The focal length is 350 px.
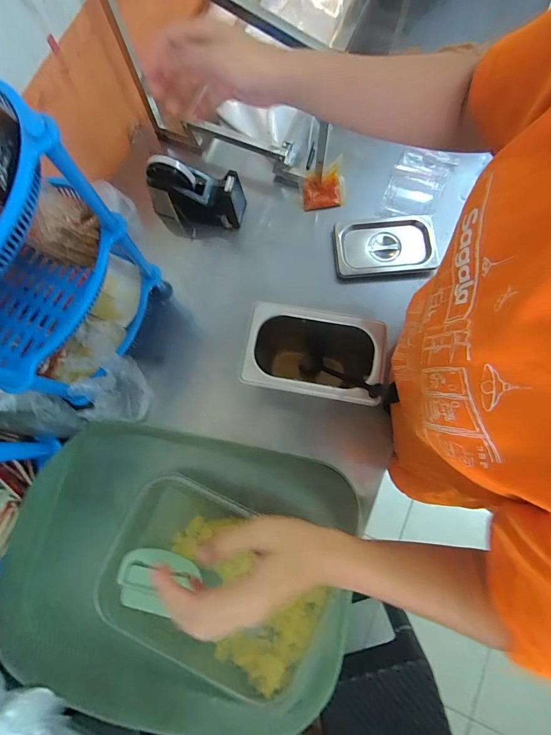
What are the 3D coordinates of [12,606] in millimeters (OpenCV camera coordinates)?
(-315, 286, 416)

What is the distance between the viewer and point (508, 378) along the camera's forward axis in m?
0.224

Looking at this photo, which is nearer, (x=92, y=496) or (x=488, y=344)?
(x=488, y=344)

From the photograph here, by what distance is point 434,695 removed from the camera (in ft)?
2.642

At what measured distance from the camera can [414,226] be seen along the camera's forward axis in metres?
0.607

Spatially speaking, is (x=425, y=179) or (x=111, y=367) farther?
(x=425, y=179)

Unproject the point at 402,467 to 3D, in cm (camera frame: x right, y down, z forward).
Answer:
(19.4, 15.3, 53.2)

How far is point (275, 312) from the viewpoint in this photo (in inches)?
18.01

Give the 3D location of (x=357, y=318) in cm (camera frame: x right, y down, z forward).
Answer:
(10.6, -6.3, 45.3)

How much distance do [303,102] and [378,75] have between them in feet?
0.254

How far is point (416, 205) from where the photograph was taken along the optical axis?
2.039 ft

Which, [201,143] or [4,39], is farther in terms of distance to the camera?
[201,143]

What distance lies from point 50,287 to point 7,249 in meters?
0.163

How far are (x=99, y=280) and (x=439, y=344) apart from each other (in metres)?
0.416

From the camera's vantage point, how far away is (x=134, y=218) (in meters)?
0.641

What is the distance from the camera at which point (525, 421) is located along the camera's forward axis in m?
0.213

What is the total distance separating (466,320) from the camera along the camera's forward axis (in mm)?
268

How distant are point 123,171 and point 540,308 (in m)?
0.747

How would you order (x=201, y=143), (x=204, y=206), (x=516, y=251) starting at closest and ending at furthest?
(x=516, y=251)
(x=204, y=206)
(x=201, y=143)

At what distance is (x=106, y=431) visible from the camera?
20.47 inches

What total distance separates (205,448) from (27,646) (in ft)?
0.991

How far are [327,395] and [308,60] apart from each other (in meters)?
0.348

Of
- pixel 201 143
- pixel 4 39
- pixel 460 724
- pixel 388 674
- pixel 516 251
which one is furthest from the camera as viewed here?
pixel 460 724
